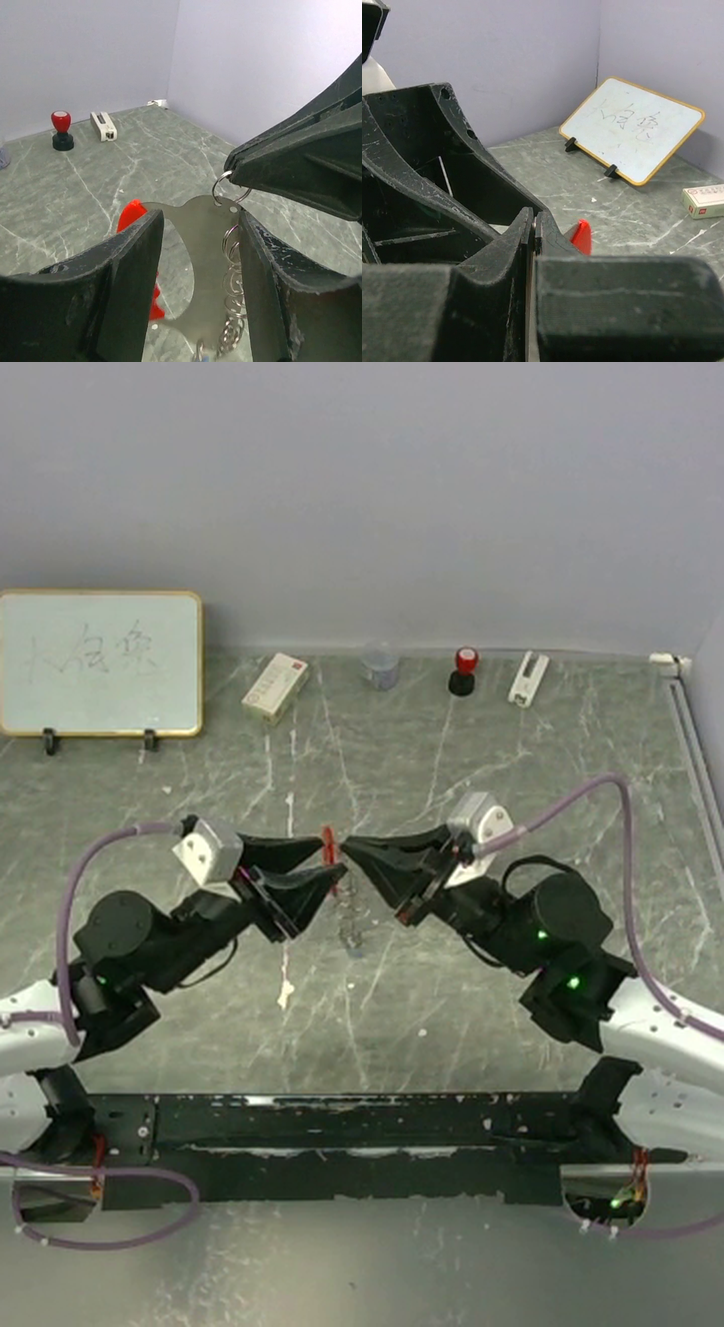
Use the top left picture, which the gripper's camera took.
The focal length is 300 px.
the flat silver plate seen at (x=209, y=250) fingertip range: 2.4 cm
